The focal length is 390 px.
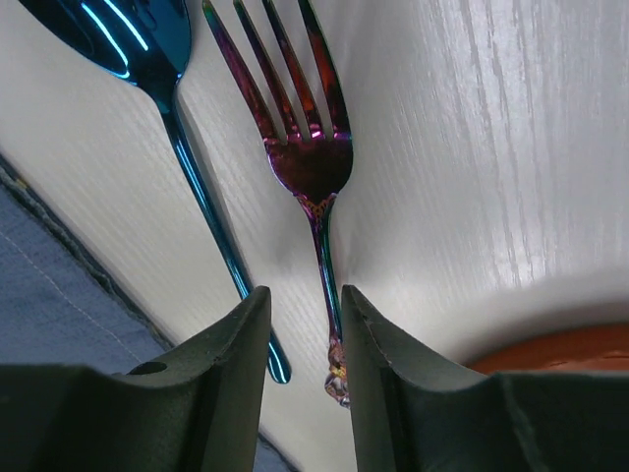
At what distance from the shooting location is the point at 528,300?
0.148 m

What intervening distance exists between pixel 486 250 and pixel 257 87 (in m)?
0.093

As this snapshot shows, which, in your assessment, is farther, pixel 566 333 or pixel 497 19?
pixel 566 333

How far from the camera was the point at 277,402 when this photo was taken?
0.744ft

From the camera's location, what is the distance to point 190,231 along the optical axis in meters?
0.146

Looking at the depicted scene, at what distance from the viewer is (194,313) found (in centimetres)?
17.9

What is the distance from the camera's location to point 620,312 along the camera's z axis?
0.146 metres

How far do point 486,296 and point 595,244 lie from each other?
40 millimetres

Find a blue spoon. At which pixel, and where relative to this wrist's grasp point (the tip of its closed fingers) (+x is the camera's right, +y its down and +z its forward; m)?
[187,147], offset (-0.036, -0.049, -0.029)

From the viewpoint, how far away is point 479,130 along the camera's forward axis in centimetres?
10.8

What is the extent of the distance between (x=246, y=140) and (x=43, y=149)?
2.85 inches

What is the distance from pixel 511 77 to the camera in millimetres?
97

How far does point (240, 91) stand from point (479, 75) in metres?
0.064

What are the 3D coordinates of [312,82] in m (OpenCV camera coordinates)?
(-0.001, -0.043, 0.104)

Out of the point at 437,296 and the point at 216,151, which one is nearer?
the point at 216,151

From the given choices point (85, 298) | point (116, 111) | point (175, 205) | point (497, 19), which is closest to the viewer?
point (497, 19)

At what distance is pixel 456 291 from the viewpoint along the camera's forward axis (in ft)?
0.491

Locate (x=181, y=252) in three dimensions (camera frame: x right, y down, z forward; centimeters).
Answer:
(-5.3, 0.5, 15.4)

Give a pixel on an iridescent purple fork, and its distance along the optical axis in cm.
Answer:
(305, 157), 11.7 cm
